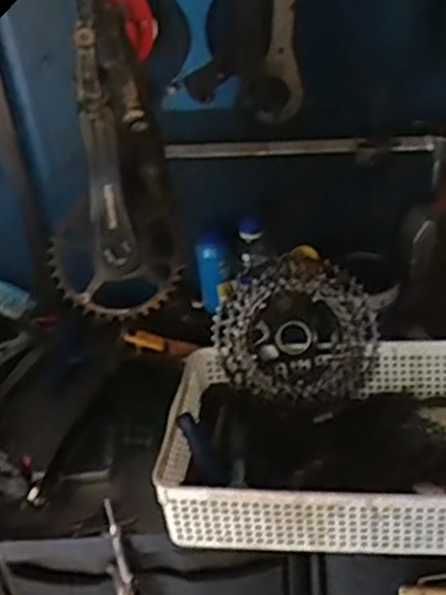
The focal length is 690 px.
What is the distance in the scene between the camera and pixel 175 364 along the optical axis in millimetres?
902

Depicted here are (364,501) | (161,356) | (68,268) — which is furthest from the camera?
(161,356)

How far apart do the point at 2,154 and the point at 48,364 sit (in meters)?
0.292

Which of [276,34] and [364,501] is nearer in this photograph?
[364,501]

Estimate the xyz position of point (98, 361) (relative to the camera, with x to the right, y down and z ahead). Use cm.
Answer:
(-16.8, 8.6, 95.0)

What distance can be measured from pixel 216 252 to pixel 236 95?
0.708 ft

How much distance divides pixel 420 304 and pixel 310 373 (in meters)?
0.239

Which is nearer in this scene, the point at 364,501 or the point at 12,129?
the point at 364,501

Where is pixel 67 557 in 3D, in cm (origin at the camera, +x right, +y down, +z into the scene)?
(-16.3, 27.2, 74.8)

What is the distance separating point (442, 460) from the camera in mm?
759

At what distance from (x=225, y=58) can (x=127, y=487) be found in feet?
1.742

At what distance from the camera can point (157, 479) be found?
67.0 centimetres

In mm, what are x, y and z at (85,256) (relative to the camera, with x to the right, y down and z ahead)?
(-140, -42, 708)

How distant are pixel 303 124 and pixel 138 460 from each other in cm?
54.0

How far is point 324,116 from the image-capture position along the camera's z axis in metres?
0.986

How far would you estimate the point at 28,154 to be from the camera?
93.9 cm

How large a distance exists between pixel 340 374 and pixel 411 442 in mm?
114

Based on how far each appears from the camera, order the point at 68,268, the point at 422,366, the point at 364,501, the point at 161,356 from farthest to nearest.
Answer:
the point at 161,356 → the point at 422,366 → the point at 68,268 → the point at 364,501

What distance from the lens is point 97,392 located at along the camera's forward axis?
910 millimetres

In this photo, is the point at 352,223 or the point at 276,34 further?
the point at 352,223

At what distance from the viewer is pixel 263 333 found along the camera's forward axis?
33.33 inches

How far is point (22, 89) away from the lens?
88.7cm

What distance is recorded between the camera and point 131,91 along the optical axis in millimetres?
605
